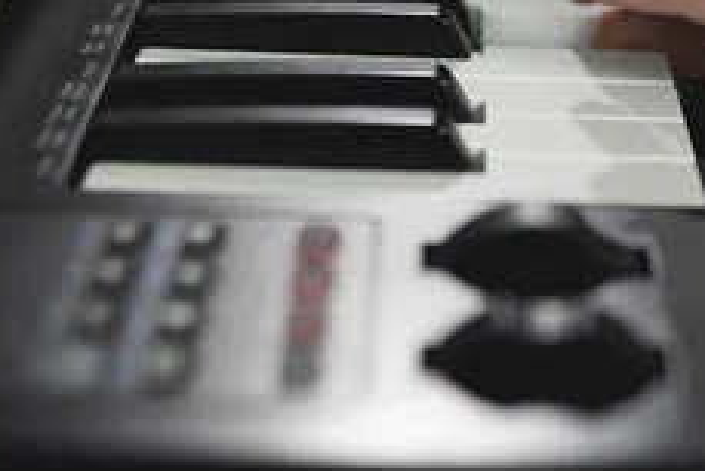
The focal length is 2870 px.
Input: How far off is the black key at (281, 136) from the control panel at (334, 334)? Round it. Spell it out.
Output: nine centimetres
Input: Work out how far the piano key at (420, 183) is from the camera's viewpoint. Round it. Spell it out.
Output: sixty-eight centimetres
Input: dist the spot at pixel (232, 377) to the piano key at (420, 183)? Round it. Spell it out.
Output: ten centimetres
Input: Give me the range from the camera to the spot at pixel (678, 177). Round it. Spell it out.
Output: seventy centimetres
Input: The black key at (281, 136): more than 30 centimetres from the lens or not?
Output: yes
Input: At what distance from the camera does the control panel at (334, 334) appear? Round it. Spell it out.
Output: sixty-one centimetres
